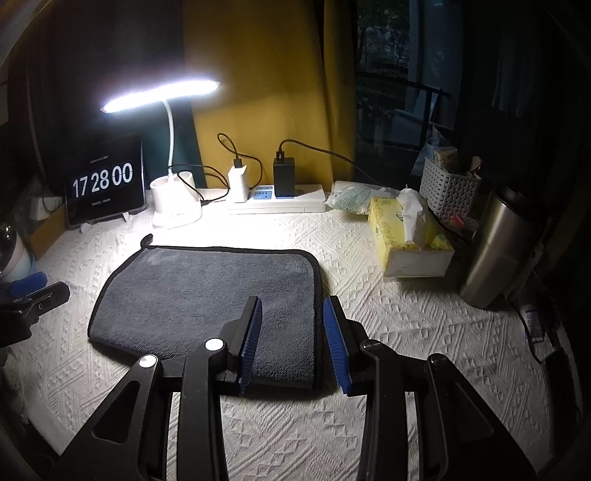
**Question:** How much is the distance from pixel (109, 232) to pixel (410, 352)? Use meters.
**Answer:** I get 0.568 m.

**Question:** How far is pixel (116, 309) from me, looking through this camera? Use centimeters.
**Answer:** It's roughly 22.6 cm from the lens.

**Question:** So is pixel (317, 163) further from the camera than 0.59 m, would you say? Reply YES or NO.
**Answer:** NO

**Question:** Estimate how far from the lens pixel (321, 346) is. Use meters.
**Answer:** It's roughly 0.206 m from the lens.

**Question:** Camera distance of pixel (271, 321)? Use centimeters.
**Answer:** 23.2 cm or so.

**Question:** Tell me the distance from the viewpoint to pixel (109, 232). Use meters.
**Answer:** About 0.372 m from the camera.

